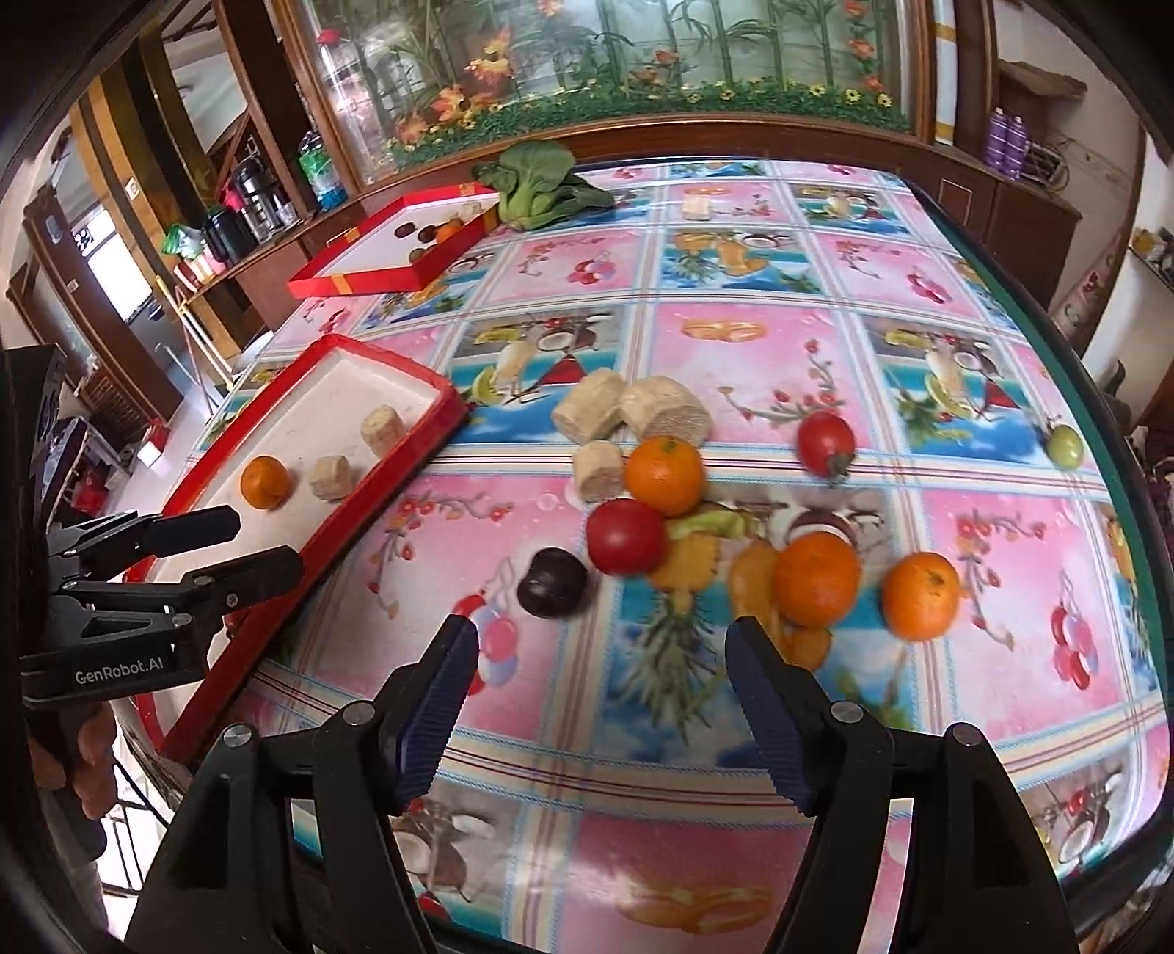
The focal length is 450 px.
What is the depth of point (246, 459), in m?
0.29
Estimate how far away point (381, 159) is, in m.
1.02
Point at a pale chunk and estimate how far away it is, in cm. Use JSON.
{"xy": [599, 469], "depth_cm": 19.3}
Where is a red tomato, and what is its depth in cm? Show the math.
Position in the image: (626, 536)
Opposite edges: (586, 542), (666, 532)
Span in pixels = √((666 − 586)² + (542 − 532)²) = 81 px
Real span ≈ 3.1 cm
Depth = focal length × real span / span in pixels = 450 × 3.1 / 81 = 17.2 cm
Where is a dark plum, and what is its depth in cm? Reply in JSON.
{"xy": [552, 584], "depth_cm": 16.8}
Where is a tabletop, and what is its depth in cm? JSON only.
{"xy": [734, 279], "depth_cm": 29.9}
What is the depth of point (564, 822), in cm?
13.2
